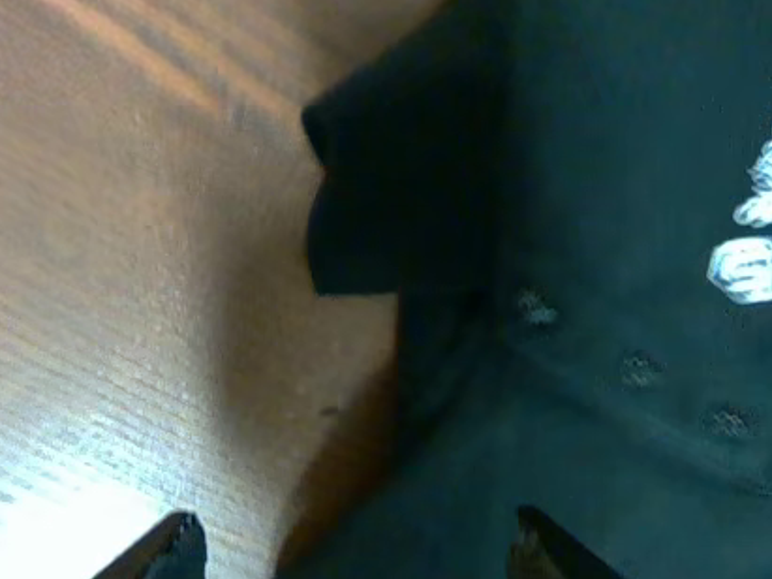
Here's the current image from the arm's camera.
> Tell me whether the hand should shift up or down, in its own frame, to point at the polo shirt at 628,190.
Up.
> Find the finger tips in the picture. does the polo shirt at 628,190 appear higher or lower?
Higher.
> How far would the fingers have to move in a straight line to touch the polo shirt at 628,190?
About 144 mm.
